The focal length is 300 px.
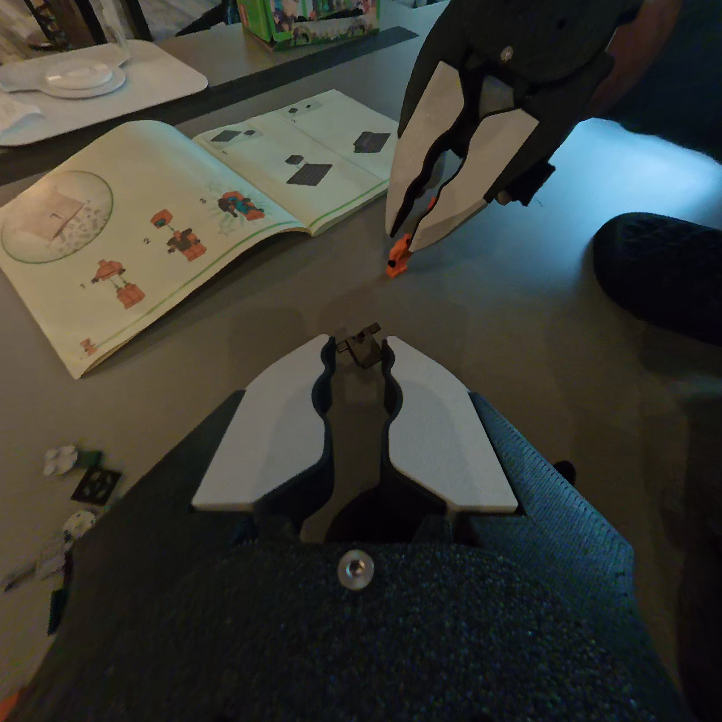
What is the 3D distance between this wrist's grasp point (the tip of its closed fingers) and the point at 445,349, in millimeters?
93

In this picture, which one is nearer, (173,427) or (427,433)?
(427,433)

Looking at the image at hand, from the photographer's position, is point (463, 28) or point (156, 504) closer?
point (156, 504)

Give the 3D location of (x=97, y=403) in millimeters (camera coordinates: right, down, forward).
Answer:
(-155, 25, 178)

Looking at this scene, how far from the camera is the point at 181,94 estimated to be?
342 mm

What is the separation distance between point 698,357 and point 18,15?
376.9 centimetres

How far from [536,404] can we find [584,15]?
195 mm

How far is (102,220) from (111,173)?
4.6 centimetres

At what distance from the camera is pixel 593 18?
0.441 feet

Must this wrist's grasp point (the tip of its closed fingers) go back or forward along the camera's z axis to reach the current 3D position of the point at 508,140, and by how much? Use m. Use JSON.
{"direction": "forward", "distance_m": 0.020}

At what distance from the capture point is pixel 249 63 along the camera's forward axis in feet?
1.302

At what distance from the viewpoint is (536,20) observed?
0.143 metres

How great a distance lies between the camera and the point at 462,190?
18.1 centimetres

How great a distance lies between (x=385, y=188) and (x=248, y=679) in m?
0.327

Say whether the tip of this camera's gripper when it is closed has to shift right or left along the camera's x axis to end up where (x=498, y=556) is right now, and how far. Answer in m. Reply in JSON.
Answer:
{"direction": "right", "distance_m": 0.026}

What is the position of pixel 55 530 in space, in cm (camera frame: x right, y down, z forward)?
(-14.9, 8.3, 14.8)

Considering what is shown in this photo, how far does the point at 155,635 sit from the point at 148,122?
36.3cm

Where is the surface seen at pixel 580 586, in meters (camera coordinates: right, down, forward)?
(0.037, 0.038, 0.051)

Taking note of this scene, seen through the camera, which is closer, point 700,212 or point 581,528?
point 581,528

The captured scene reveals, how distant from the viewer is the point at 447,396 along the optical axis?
9.3 cm

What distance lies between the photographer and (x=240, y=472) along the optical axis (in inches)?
2.70

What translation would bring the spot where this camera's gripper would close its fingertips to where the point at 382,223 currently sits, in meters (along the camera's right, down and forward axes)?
(0.021, -0.114, 0.127)

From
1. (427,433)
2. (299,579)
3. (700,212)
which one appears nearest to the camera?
(299,579)

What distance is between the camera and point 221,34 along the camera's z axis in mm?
434

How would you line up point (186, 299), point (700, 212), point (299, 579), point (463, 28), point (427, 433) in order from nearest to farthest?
1. point (299, 579)
2. point (427, 433)
3. point (463, 28)
4. point (186, 299)
5. point (700, 212)

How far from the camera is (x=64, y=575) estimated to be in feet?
0.445

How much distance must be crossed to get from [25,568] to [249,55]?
1.879ft
